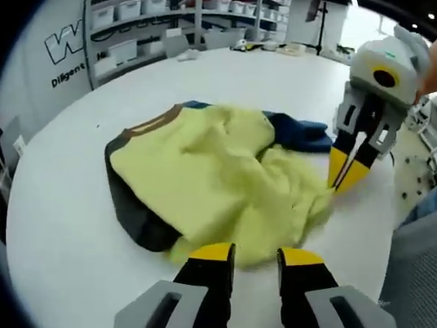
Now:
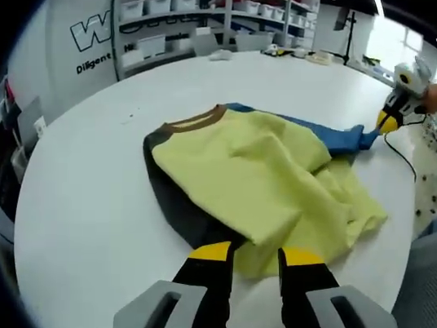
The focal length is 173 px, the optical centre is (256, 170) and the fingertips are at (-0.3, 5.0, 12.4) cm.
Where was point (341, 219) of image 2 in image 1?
[285, 204]
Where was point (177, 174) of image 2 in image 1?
[130, 177]
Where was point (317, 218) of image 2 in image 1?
[262, 206]
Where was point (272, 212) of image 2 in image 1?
[212, 205]
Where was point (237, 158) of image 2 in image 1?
[186, 155]
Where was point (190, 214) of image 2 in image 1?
[137, 215]
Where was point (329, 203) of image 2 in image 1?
[273, 189]
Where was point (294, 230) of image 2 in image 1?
[238, 221]
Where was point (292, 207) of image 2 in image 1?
[234, 198]
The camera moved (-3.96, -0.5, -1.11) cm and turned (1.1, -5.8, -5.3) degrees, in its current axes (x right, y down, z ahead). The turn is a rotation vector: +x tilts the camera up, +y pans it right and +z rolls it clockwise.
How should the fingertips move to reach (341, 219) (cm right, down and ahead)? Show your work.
In image 1: (285, 204)
Lens distortion: too large to triangulate
Estimated depth ≈ 14.6 cm
Right of the camera ≈ 8.1 cm
Down from the camera ≈ 4.7 cm
From the fingertips = (right, down, depth) - fingertips = (8.1, 4.7, 14.6) - (-0.3, 5.0, 12.4) = (8.4, -0.3, 2.2) cm
Between the fingers? no
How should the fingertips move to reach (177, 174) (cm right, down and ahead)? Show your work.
In image 1: (130, 177)
Lens distortion: too large to triangulate
Estimated depth ≈ 18.4 cm
Right of the camera ≈ -9.0 cm
Down from the camera ≈ 0.5 cm
From the fingertips = (right, down, depth) - fingertips = (-9.0, 0.5, 18.4) - (-0.3, 5.0, 12.4) = (-8.7, -4.5, 6.0) cm
Between the fingers? no
